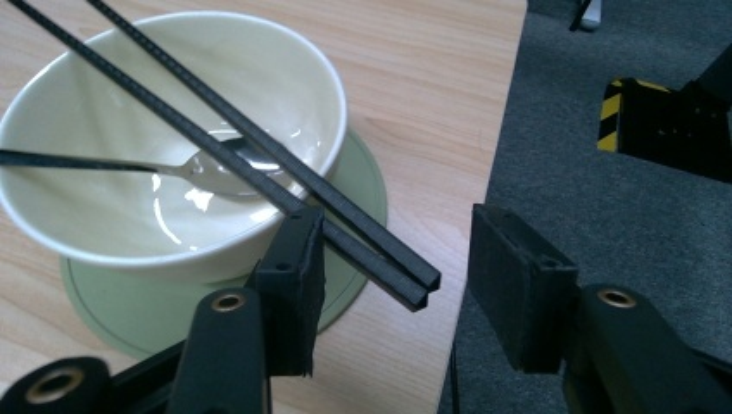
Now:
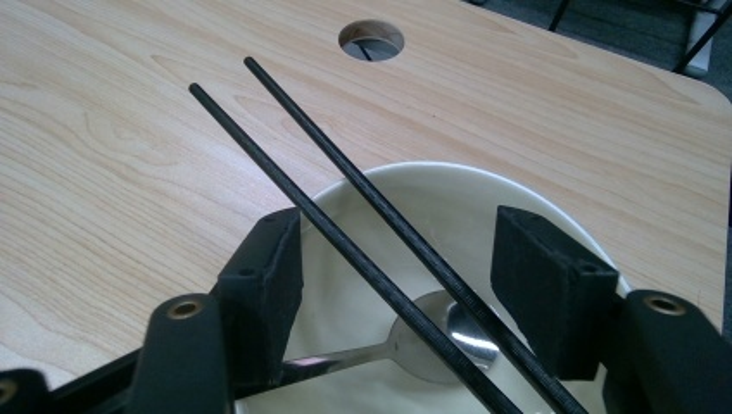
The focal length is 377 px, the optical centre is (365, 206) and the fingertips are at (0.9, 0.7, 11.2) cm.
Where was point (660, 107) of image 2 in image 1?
[468, 4]
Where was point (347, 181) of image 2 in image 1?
[117, 29]
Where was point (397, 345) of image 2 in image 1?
[193, 171]
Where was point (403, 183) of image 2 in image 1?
[178, 36]
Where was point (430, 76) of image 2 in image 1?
out of view
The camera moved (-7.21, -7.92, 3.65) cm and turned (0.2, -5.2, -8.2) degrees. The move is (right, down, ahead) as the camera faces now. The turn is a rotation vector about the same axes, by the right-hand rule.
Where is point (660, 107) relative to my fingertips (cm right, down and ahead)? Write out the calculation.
In image 1: (468, 4)
Lens distortion: small
Corrected for the turn = (468, 4) rotated by (-0.2, 5.2, 8.2) degrees = (534, 19)
Disparity in x = 534 - 660 = -126 px
Pixels from centre = 534 - 365 = 169 px
Depth = (focal length * move right - pixels from centre * move ahead) / disparity = (377 * (-7.21) - 169 * 3.65) / (-126) = (-2718.17 - 616.85) / (-126) = -3335.02 / (-126) = 26.5 cm
Right of the camera: about 21.0 cm
Down from the camera: about -7.1 cm
From the fingertips = (right, down, depth) - fingertips = (21.0, -7.1, 26.5) - (0.9, 0.7, 11.2) = (20.1, -7.8, 15.3) cm
Between the fingers? no
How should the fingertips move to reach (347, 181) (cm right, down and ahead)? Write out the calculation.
In image 1: (117, 29)
Lens distortion: small
Corrected for the turn = (117, 29) rotated by (-0.2, 5.2, 8.2) degrees = (189, 10)
Disparity in y = 10 - 181 = -171 px
Pixels from centre = 10 - 206 = -196 px
Depth = (focal length * move down - pixels from centre * move ahead) / disparity = (377 * (-7.92) - (-196) * 3.65) / (-171) = (-2985.84 - (-715.4)) / (-171) = -2270.44 / (-171) = 13.3 cm
Right of the camera = (x - centre x) * depth / focal length = (347 - 365) * 13.3 / 377 = -0.6 cm
Down from the camera = (y - centre y) * depth / focal length = (181 - 206) * 13.3 / 377 = -0.9 cm
From the fingertips = (right, down, depth) - fingertips = (-0.6, -0.9, 13.3) - (0.9, 0.7, 11.2) = (-1.5, -1.6, 2.1) cm
Between the fingers? no
